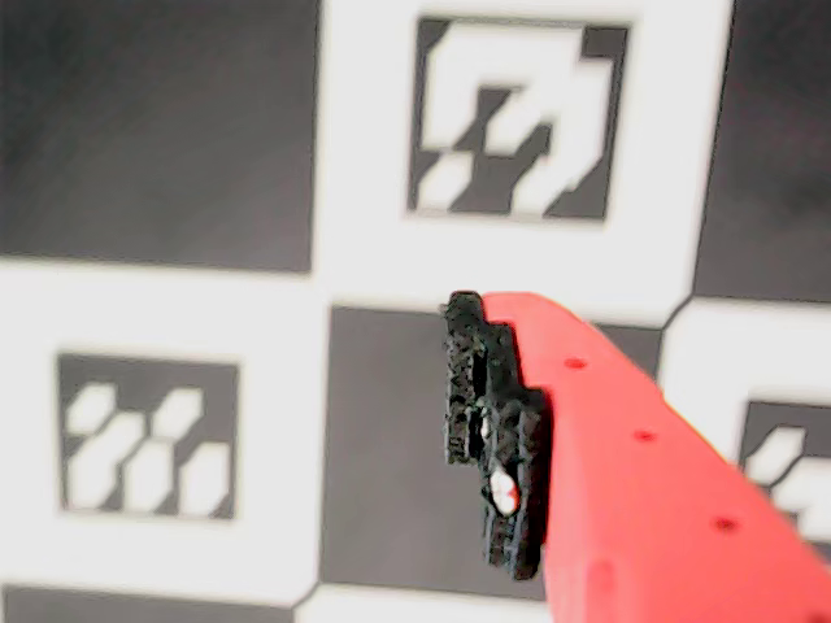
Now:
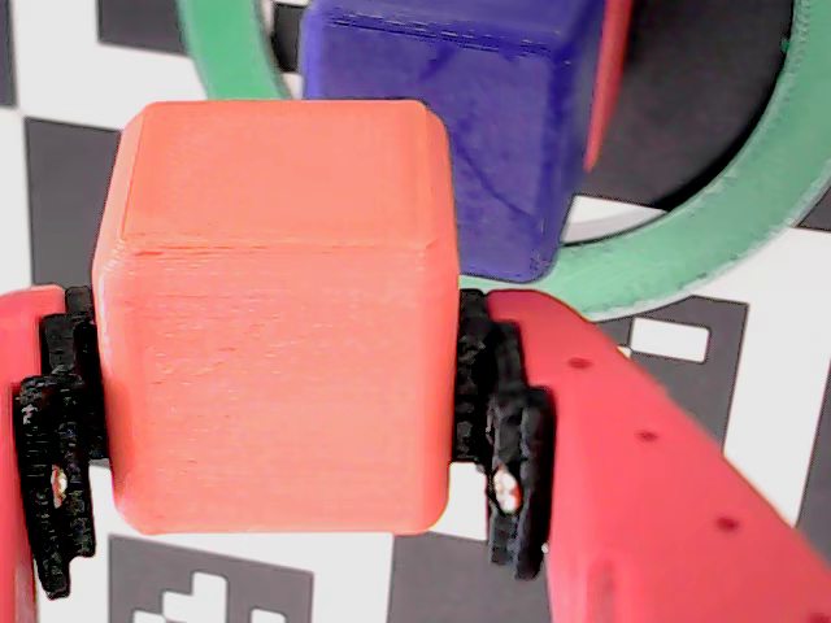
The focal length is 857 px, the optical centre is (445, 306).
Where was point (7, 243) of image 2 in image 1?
out of view
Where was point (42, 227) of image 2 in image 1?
out of view
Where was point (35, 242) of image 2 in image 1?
out of view
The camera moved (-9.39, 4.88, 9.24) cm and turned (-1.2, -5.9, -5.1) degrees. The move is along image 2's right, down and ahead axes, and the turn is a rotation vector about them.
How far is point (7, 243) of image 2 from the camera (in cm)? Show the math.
Same point in image 1: out of view, so can't triangulate
Depth: about 10.9 cm
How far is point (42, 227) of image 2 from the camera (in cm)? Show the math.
Same point in image 1: out of view, so can't triangulate
Depth: about 10.7 cm
